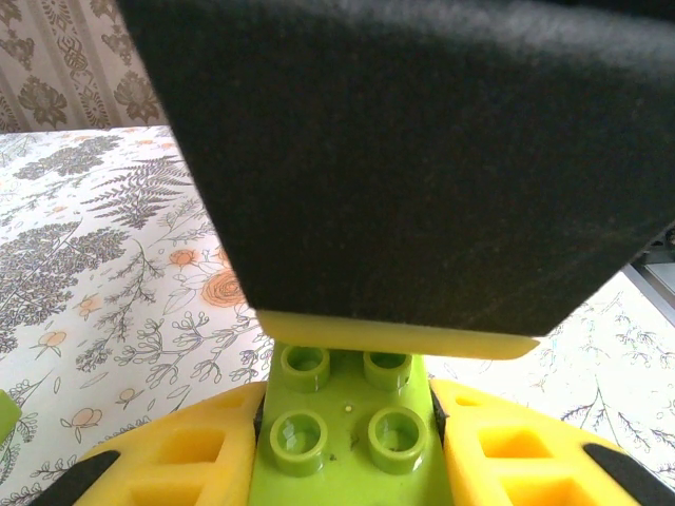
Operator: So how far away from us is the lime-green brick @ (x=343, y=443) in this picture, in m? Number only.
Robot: 0.067
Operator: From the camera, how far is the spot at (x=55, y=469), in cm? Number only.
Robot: 17.4
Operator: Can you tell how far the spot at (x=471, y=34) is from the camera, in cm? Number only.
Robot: 3.3
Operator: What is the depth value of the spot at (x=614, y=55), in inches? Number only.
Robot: 1.4
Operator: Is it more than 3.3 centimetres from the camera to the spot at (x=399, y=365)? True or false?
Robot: True.
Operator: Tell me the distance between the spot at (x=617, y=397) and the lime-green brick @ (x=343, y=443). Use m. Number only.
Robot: 0.183
